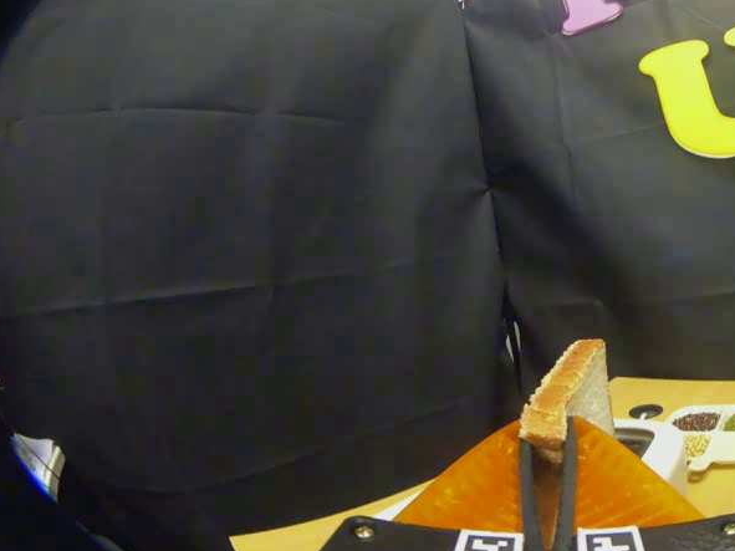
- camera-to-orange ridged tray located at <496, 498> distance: 8.8 centimetres
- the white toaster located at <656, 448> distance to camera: 16.6 centimetres
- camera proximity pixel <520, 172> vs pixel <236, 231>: pixel <236, 231>
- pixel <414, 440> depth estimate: 82.5 centimetres
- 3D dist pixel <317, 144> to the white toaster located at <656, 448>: 82.3 centimetres
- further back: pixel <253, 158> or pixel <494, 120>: pixel <494, 120>
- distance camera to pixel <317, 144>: 82.1 centimetres
